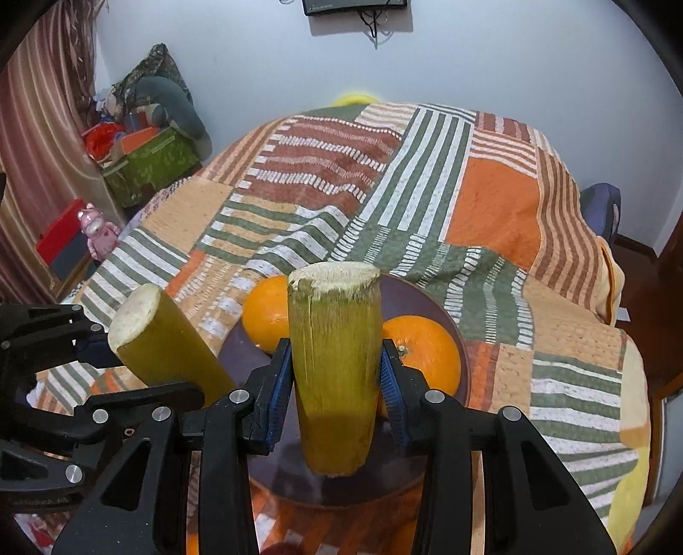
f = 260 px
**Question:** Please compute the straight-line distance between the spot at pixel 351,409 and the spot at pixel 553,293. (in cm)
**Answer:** 28.1 cm

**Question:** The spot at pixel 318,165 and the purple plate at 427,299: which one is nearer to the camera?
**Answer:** The purple plate at 427,299

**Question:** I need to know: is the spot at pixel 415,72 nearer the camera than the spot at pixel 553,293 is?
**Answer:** No

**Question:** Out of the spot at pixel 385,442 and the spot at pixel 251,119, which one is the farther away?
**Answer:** The spot at pixel 251,119

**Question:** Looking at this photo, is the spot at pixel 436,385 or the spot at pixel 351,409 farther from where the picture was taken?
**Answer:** The spot at pixel 436,385

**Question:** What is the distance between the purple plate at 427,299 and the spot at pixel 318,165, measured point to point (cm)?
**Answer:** 22.8 cm

